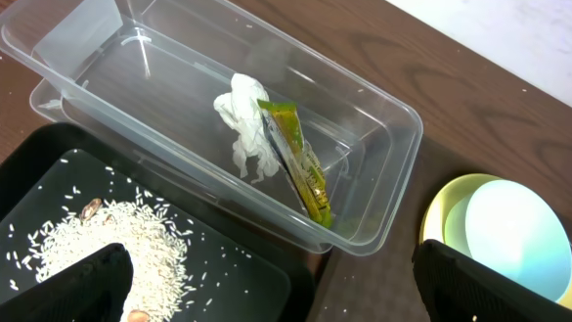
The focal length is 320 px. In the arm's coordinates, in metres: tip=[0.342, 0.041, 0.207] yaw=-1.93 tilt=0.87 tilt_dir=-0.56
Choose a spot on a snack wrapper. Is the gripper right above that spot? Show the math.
Snack wrapper: at (296, 161)
Going straight down, the gripper lands at: (213, 270)
Gap right in the image ≈ 0.066 m
Gap up in the image ≈ 0.095 m
Image right, in the arm's axes = (cos(yaw), sin(yaw)) = (cos(-1.93), sin(-1.93)) = (-0.352, -0.936)
Image up, in the arm's axes = (-sin(yaw), cos(yaw)) = (0.936, -0.352)
Move = gap right × image right + gap up × image up = 0.066 × (-0.352, -0.936) + 0.095 × (0.936, -0.352) = (0.066, -0.095) m
New position = tip + move = (0.342, 0.041) + (0.066, -0.095) = (0.408, -0.054) m
Distance to move = √(0.066² + (-0.095)²) = 0.116 m
Lined up (within 0.02 m)? 0.116 ≥ 0.02, so no
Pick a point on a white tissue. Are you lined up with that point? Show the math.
White tissue: at (243, 125)
Going straight down, the gripper lands at: (213, 270)
Gap right in the image ≈ 0.016 m
Gap up in the image ≈ 0.130 m
Image right, in the arm's axes = (cos(yaw), sin(yaw)) = (cos(-1.93), sin(-1.93)) = (-0.352, -0.936)
Image up, in the arm's axes = (-sin(yaw), cos(yaw)) = (0.936, -0.352)
Move = gap right × image right + gap up × image up = 0.016 × (-0.352, -0.936) + 0.130 × (0.936, -0.352) = (0.116, -0.061) m
New position = tip + move = (0.342, 0.041) + (0.116, -0.061) = (0.458, -0.020) m
Distance to move = √(0.116² + (-0.061)²) = 0.131 m
Lined up (within 0.02 m)? 0.131 ≥ 0.02, so no
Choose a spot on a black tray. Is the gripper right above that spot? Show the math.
Black tray: at (14, 174)
Going straight down, the gripper lands at: (213, 270)
Gap right in the image ≈ -0.177 m
Gap up in the image ≈ 0.073 m
Image right, in the arm's axes = (cos(yaw), sin(yaw)) = (cos(-1.93), sin(-1.93)) = (-0.352, -0.936)
Image up, in the arm's axes = (-sin(yaw), cos(yaw)) = (0.936, -0.352)
Move = gap right × image right + gap up × image up = -0.177 × (-0.352, -0.936) + 0.073 × (0.936, -0.352) = (0.131, 0.140) m
New position = tip + move = (0.342, 0.041) + (0.131, 0.140) = (0.473, 0.181) m
Distance to move = √(0.131² + 0.140²) = 0.192 m
Lined up (within 0.02 m)? 0.192 ≥ 0.02, so no
